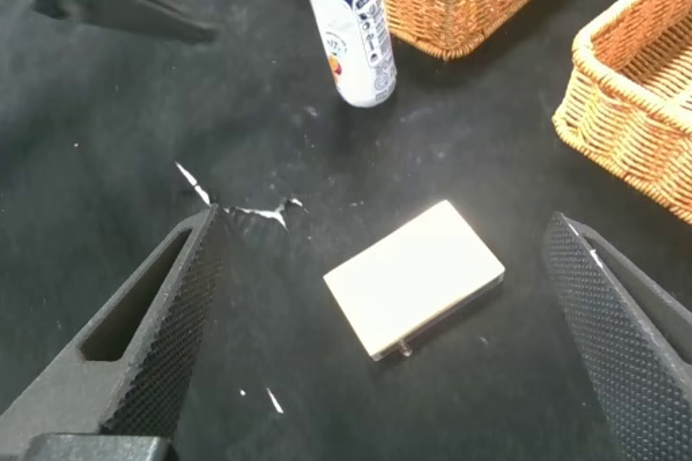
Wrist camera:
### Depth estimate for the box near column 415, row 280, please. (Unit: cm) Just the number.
27.3

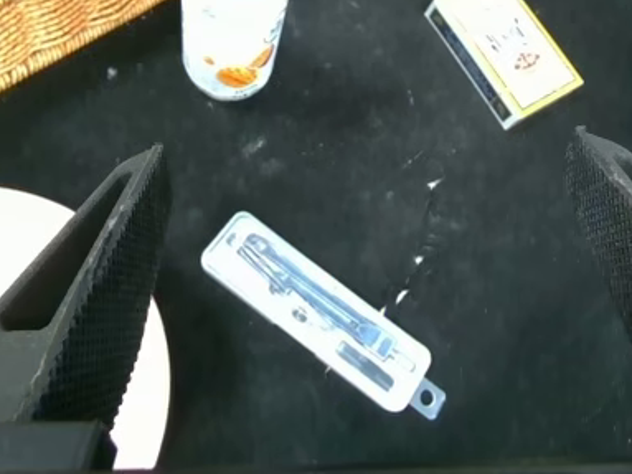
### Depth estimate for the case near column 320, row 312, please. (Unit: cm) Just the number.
26.7

